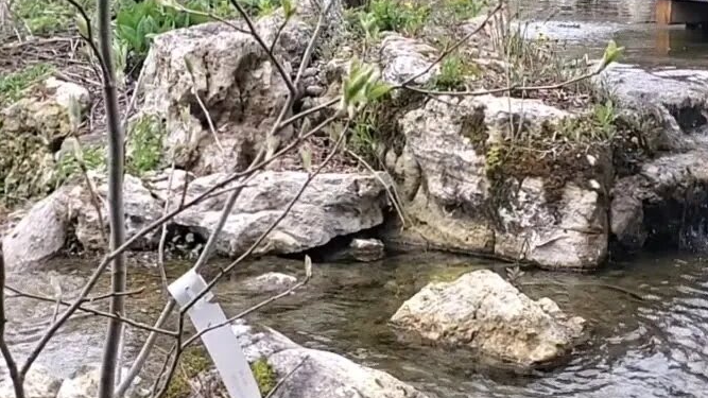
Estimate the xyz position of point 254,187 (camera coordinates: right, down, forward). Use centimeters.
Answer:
(-58, -7, 610)

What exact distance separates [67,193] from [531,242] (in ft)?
9.16

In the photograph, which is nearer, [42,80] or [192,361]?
[192,361]

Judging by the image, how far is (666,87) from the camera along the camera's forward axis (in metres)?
6.83

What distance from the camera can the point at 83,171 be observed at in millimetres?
1611

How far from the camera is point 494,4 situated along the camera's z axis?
6708mm

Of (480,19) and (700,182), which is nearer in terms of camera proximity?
(700,182)

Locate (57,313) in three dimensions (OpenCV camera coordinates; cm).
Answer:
(-50, 19, 177)

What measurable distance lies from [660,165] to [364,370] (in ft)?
12.3

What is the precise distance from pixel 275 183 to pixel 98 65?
452cm

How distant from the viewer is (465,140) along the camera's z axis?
6.09m

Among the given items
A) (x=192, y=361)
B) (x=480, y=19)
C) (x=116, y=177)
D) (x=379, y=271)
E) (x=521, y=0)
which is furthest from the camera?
(x=521, y=0)

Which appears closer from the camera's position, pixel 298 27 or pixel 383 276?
pixel 383 276

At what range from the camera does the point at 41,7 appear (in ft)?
28.5

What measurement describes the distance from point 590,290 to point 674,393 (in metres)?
1.20

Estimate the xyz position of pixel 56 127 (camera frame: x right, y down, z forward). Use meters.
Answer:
(-2.00, -0.48, 7.03)

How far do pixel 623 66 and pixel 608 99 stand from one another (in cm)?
146

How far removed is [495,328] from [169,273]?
79.7 inches

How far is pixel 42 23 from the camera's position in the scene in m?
8.40

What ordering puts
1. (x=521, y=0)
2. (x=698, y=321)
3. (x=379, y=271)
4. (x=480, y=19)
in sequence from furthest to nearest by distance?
1. (x=521, y=0)
2. (x=480, y=19)
3. (x=379, y=271)
4. (x=698, y=321)

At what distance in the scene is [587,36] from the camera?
914cm

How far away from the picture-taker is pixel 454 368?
14.7ft

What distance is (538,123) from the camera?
19.7 ft
